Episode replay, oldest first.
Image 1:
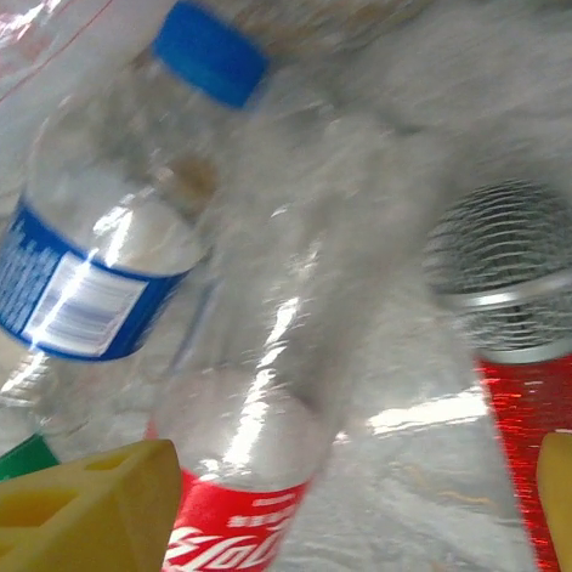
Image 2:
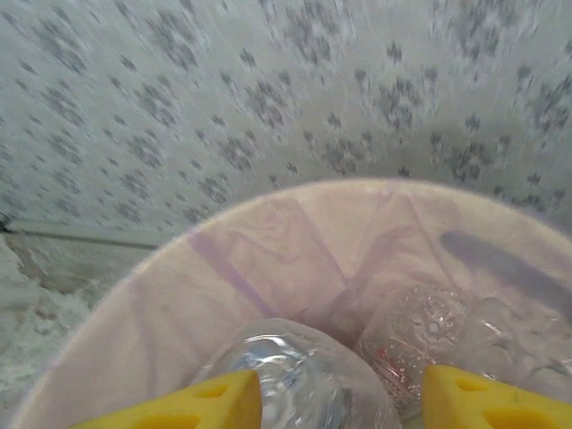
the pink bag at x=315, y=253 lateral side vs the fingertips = left
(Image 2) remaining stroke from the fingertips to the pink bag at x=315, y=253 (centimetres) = 14
